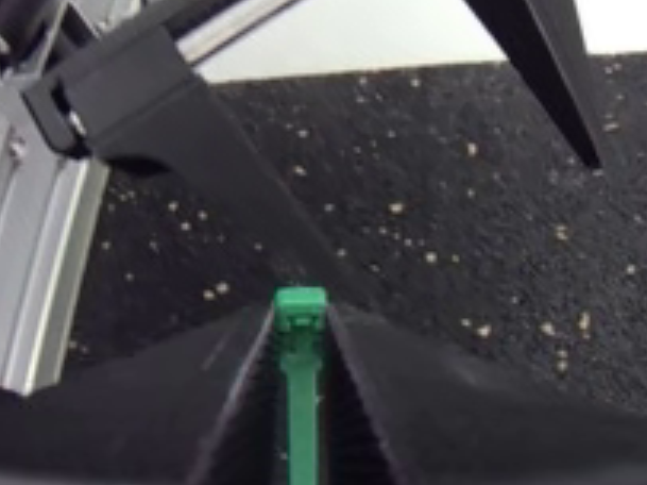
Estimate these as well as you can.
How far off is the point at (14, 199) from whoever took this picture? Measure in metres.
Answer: About 0.45 metres from the camera.
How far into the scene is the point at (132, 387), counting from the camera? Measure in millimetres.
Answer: The camera is 65 millimetres from the point at (132, 387).
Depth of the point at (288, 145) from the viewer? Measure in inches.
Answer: About 17 inches.
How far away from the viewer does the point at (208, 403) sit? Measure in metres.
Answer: Maybe 0.06 metres.
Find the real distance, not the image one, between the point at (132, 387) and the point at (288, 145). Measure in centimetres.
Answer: It's about 38 centimetres.
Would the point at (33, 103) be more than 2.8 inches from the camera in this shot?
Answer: yes
